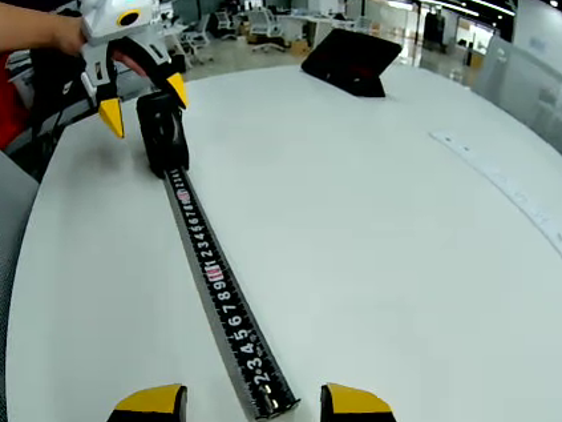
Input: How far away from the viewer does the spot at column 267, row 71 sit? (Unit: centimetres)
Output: Looks like 61.6 centimetres.
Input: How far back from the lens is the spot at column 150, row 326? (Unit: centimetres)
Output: It's about 16.3 centimetres away.
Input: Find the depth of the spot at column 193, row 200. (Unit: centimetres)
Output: Its depth is about 24.4 centimetres.
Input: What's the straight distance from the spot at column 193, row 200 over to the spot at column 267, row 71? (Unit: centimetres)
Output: It comes to 49.7 centimetres.
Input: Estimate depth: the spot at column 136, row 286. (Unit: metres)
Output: 0.185 metres or so.
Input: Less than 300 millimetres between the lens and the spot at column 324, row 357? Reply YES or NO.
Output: YES
